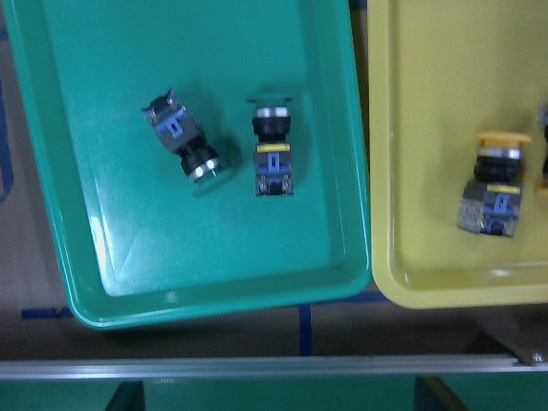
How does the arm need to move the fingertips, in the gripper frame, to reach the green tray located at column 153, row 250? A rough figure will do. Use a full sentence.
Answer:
The three-part move needed to put the fingertips on the green tray located at column 153, row 250 is 9 cm left, 2 cm up and 22 cm forward.
